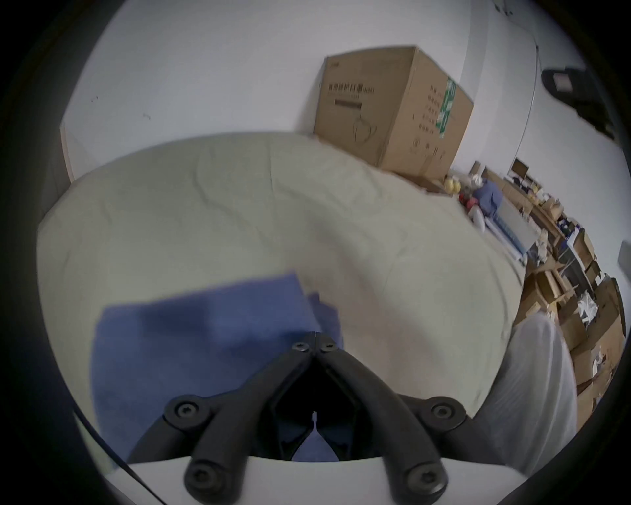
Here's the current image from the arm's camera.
[request] I'd like the distance from the camera to the spot at (401, 300). Roughly is fine.
[reply] 21 cm.
[request] I'd like the distance from the camera to the spot at (348, 199). Roughly is fine.
[reply] 37 cm.
[request] I'd like the distance from the camera to the spot at (398, 269). Roughly is fine.
[reply] 25 cm.
[request] I'd like the distance from the camera to the spot at (402, 270). Roughly is fine.
[reply] 25 cm.
